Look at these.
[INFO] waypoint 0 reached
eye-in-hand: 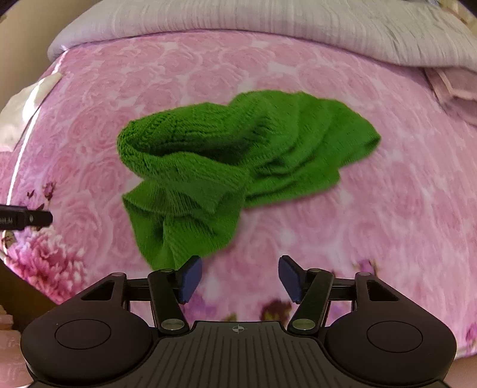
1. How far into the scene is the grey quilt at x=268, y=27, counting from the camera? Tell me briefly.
49.2cm or so.
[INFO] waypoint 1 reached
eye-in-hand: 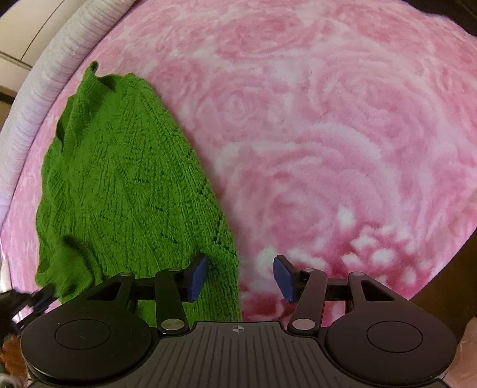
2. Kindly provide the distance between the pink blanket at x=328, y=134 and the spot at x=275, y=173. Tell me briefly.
5.8cm or so.
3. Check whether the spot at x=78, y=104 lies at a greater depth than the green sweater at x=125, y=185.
Yes.
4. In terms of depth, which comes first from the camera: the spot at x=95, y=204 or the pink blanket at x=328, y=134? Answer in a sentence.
It's the pink blanket at x=328, y=134.
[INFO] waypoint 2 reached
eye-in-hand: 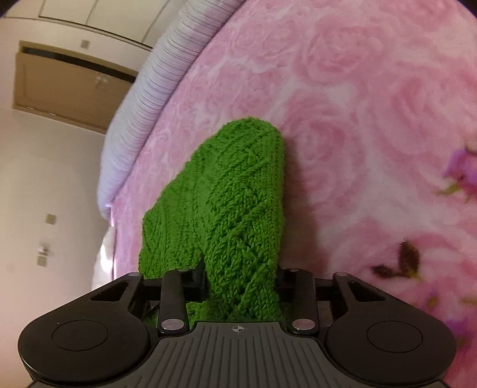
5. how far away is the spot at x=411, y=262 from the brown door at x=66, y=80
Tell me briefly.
Just about 251.7cm.
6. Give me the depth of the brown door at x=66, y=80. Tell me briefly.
Looks like 139.7cm.
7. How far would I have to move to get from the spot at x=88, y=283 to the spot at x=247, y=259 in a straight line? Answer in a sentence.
They're about 191.0cm apart.
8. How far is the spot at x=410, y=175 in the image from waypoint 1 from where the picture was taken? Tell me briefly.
Maybe 14.1cm.
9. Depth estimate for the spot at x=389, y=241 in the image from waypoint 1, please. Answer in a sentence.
It's about 14.3cm away.
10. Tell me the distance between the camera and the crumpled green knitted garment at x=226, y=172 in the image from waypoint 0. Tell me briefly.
About 22.9cm.
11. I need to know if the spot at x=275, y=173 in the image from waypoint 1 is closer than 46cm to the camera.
Yes.
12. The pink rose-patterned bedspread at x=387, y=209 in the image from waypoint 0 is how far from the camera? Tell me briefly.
Approximately 32.8cm.
